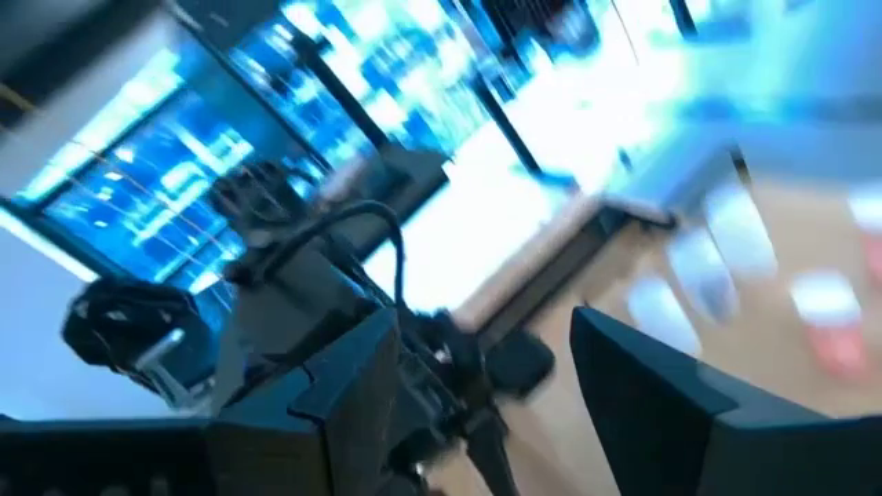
Input: whats the distance gripper tips -> the white cap seen at column 822, row 294
Output: 23.5 cm
